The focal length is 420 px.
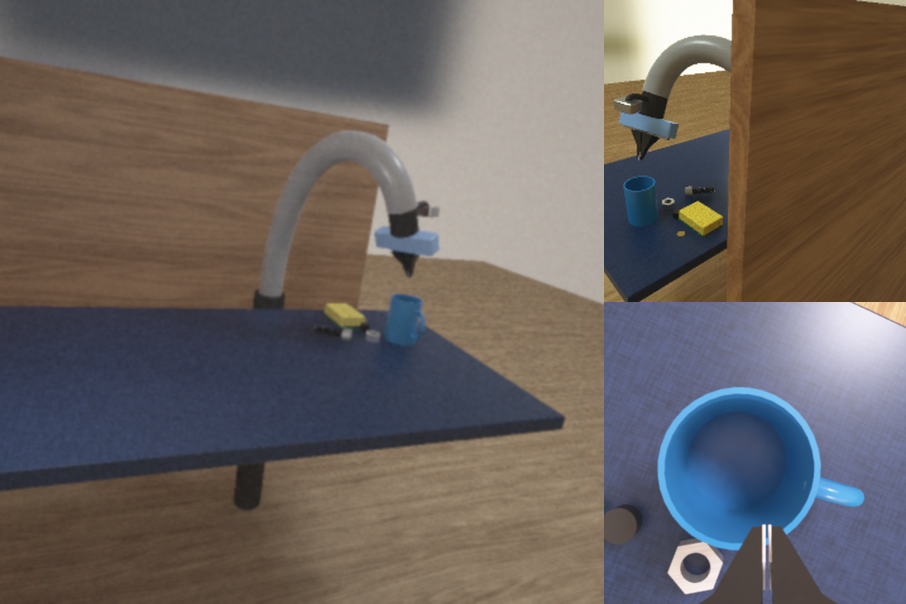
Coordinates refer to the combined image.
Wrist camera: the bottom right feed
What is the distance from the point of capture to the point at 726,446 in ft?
0.97

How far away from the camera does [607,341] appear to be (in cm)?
29.4

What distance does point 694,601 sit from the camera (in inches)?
11.85

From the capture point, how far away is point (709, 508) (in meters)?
0.27

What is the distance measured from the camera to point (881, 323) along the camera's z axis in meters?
0.30

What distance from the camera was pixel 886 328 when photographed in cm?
30.5

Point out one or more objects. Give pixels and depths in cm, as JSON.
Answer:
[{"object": "nut", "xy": [694, 580], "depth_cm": 29.0}, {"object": "cap", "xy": [621, 524], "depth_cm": 27.9}, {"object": "mug", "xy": [742, 467], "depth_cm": 29.7}]

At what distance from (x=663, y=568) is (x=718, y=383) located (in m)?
0.14

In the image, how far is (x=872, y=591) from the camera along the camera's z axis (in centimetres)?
30.8

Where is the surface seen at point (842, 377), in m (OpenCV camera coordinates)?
(0.064, -0.056, 0.304)

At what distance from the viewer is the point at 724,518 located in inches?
10.11

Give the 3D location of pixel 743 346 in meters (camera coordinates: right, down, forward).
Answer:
(-0.008, -0.077, 0.300)
